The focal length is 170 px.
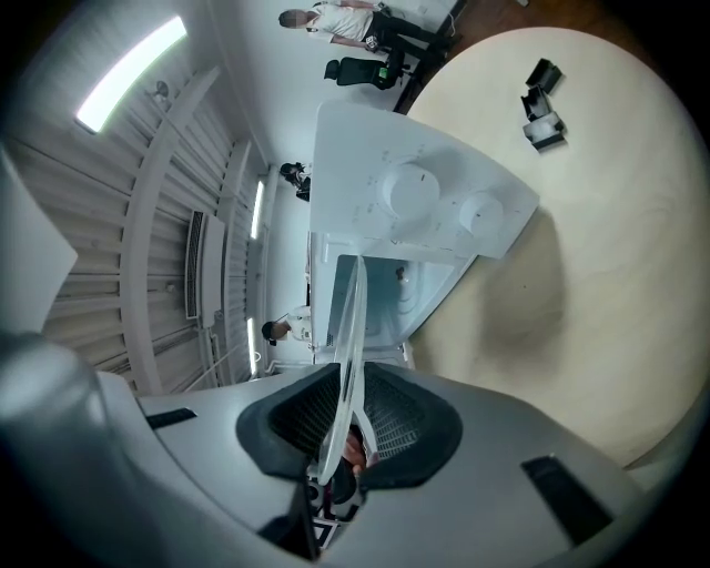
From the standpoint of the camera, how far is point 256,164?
308.1 cm

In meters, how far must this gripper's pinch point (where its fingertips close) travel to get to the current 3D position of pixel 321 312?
0.179

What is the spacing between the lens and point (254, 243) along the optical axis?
3.574 metres

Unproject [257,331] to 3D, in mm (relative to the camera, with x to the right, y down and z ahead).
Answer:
(-2299, 1192, 3675)

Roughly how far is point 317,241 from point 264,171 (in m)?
4.598

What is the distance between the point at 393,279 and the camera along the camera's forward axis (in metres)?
0.465

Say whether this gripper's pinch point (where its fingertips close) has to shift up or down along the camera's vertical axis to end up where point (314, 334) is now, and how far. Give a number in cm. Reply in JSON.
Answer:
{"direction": "down", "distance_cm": 5.6}

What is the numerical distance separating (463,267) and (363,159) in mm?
227

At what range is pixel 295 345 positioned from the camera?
4.023 meters

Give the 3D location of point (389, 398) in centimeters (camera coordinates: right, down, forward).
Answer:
(1.9, 6.1, 7.6)

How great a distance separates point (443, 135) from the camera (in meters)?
0.086

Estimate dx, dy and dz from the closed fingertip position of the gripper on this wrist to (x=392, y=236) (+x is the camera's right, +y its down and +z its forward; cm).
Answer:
(4.3, -9.4, 4.0)

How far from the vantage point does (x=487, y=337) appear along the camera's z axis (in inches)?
8.32

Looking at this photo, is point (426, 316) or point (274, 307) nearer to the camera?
point (426, 316)

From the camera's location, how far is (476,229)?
0.407 feet

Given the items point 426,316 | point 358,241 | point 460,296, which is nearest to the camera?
point 358,241

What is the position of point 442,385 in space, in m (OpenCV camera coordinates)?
(0.045, 0.052, 0.070)

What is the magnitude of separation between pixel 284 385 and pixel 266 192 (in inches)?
178.55

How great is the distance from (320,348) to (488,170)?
1.431 feet

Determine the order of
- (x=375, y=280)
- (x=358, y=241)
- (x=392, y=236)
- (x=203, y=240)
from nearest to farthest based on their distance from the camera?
1. (x=392, y=236)
2. (x=358, y=241)
3. (x=375, y=280)
4. (x=203, y=240)

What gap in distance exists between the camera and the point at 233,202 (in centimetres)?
249.2

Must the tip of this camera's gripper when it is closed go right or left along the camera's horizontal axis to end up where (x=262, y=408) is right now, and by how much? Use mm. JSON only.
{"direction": "left", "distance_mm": 30}

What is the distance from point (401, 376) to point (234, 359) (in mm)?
4166

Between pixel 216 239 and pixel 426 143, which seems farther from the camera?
pixel 216 239

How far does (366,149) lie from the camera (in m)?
0.092

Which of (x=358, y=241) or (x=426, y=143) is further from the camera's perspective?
(x=358, y=241)

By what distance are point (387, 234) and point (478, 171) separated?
96 millimetres
